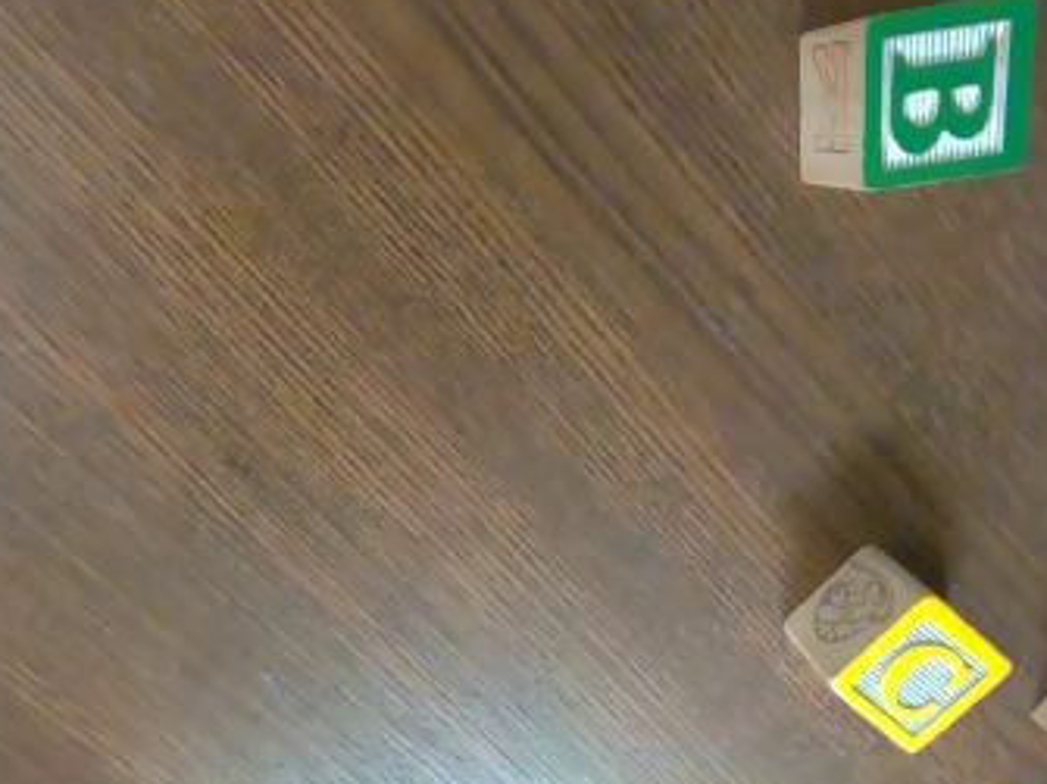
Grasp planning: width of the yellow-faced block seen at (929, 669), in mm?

approx. 30 mm

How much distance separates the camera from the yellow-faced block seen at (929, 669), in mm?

approx. 223 mm

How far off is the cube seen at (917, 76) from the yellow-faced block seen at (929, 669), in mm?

approx. 123 mm

